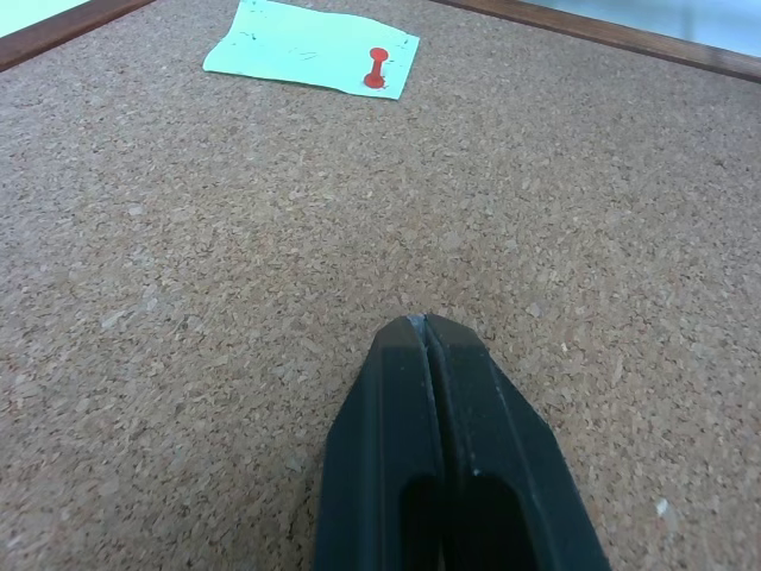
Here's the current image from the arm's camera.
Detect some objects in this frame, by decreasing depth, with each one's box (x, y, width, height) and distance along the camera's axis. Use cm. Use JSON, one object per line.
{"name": "green paper note", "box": [203, 0, 216, 99], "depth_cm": 18.8}
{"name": "red push pin", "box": [364, 48, 25, 41], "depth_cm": 17.3}
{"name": "cork board", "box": [0, 0, 761, 571], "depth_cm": 11.5}

